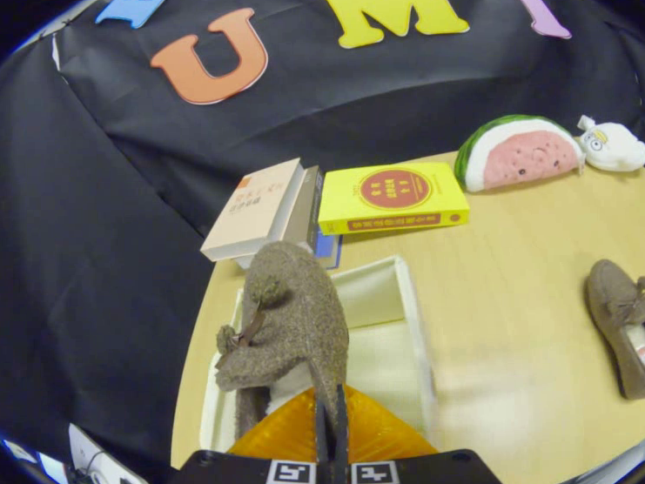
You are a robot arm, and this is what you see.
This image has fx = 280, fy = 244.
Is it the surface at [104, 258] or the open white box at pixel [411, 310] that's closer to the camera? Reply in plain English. The nearer one is the open white box at pixel [411, 310].
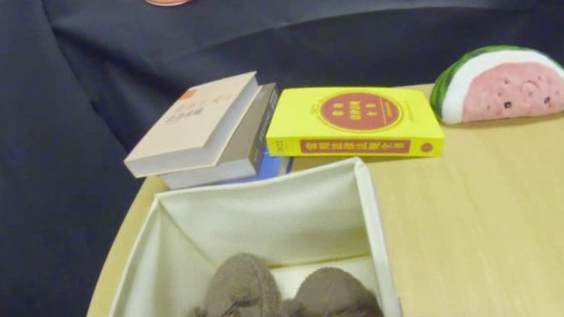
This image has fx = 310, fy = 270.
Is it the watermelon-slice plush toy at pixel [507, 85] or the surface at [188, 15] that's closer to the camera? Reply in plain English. The nearer one is the watermelon-slice plush toy at pixel [507, 85].
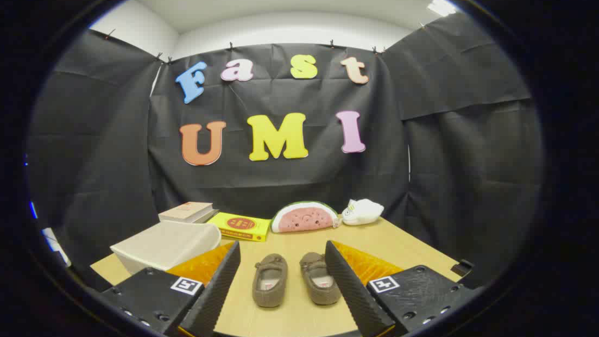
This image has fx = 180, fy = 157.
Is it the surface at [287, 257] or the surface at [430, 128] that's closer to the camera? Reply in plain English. The nearer one is the surface at [287, 257].
